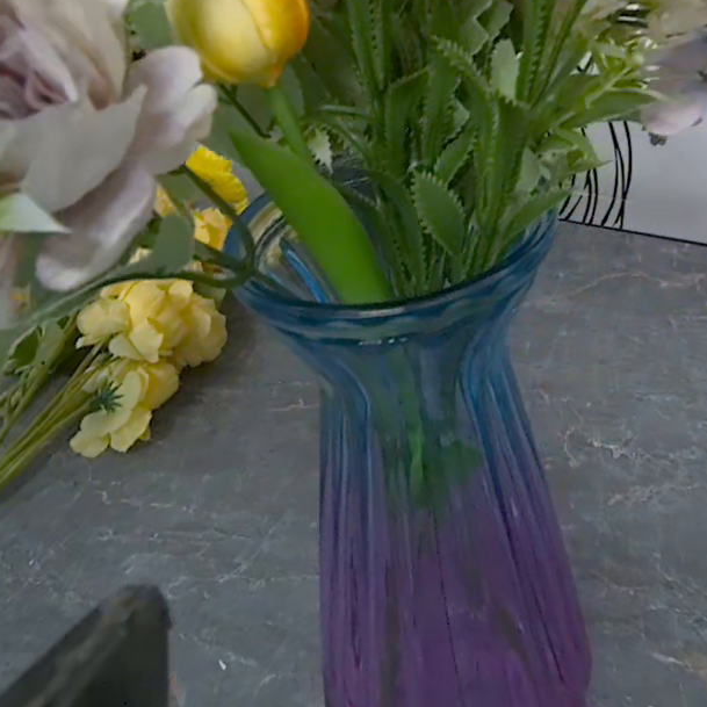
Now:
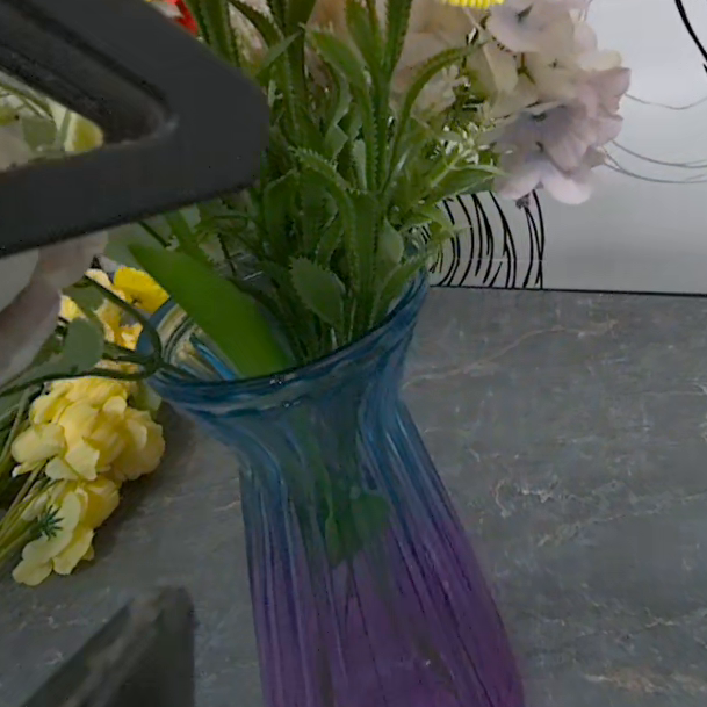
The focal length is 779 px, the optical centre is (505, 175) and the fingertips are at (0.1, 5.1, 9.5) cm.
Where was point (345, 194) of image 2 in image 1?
[492, 102]
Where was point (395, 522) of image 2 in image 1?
[485, 476]
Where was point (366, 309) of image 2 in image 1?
[488, 244]
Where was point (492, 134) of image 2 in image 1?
[660, 53]
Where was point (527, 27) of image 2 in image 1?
out of view
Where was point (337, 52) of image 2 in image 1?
out of view
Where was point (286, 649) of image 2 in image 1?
[351, 579]
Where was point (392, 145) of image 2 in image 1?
[553, 50]
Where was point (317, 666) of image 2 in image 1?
[383, 602]
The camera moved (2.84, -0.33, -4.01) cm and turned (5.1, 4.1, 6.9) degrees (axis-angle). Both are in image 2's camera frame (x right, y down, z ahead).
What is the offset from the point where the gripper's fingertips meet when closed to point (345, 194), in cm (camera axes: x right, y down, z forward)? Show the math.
In image 1: (492, 102)
Lens distortion: small
Corrected for the turn = (492, 102) rotated by (-5.1, -4.1, -6.9) degrees = (432, 177)
Disparity in x = 432 - 345 = 87 px
Pixels from centre = 432 - 505 = -73 px
Depth = (focal length · move right - pixels from centre · move ahead) / disparity = (779 · 2.84 - (-73) · (-4.01)) / 87 = (2212.36 - 292.73) / 87 = 1919.63 / 87 = 22.1 cm
Right of the camera = (x - centre x) · depth / focal length = (345 - 505) · 22.1 / 779 = -4.5 cm
Down from the camera = (y - centre y) · depth / focal length = (194 - 175) · 22.1 / 779 = 0.5 cm
Offset = (right, down, depth) - fingertips = (-4.5, 0.5, 22.1) - (0.1, 5.1, 9.5) = (-4.6, -4.6, 12.6) cm
Is that point where the fingertips would close? no
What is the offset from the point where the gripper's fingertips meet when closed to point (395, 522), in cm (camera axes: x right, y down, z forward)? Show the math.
In image 1: (485, 476)
Lens distortion: small
Corrected for the turn = (485, 476) rotated by (-5.1, -4.1, -6.9) degrees = (469, 563)
Disparity in x = 469 - 395 = 74 px
Pixels from centre = 469 - 505 = -36 px
Depth = (focal length · move right - pixels from centre · move ahead) / disparity = (779 · 2.84 - (-36) · (-4.01)) / 74 = (2212.36 - 144.36) / 74 = 2068 / 74 = 27.9 cm
Right of the camera ≈ -4.0 cm
Down from the camera ≈ 11.7 cm
Offset = (right, down, depth) - fingertips = (-4.0, 11.7, 27.9) - (0.1, 5.1, 9.5) = (-4.1, 6.6, 18.4) cm
Is that point where the fingertips would close? no
